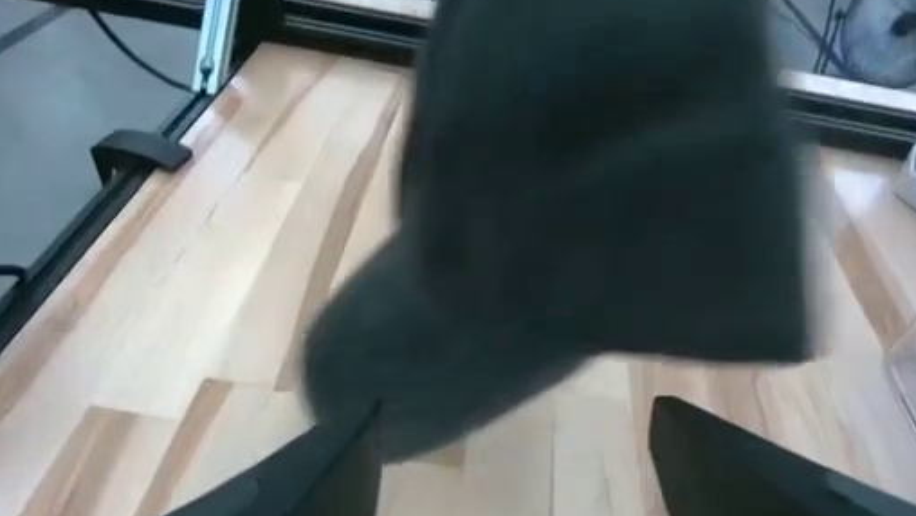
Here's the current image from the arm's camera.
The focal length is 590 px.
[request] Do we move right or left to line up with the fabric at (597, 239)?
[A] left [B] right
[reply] [B] right
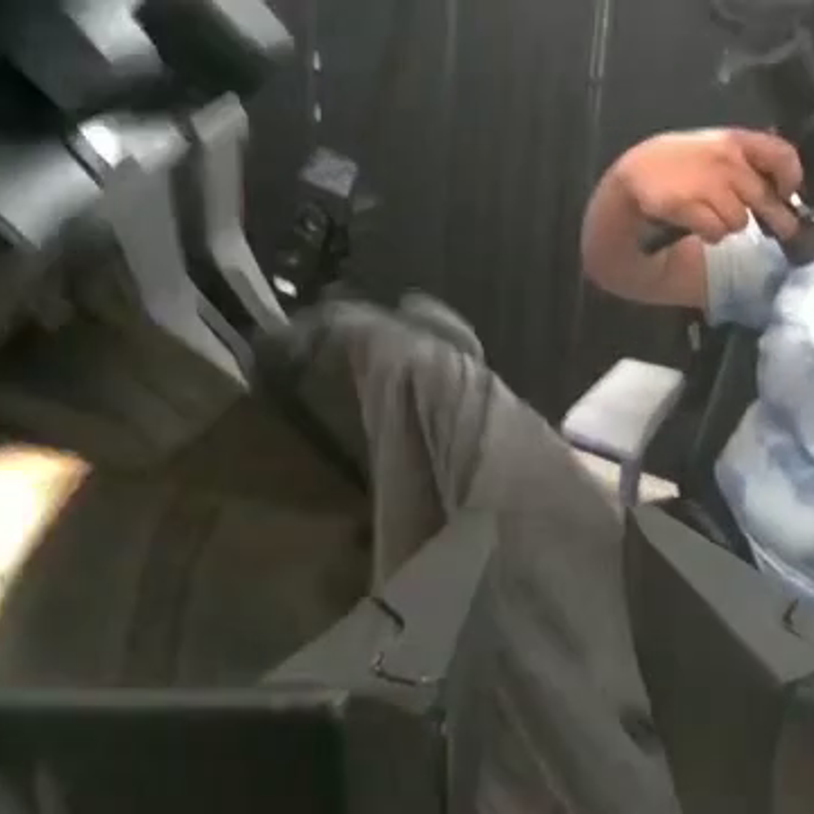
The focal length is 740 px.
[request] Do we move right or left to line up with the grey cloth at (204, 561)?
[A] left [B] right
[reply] [A] left
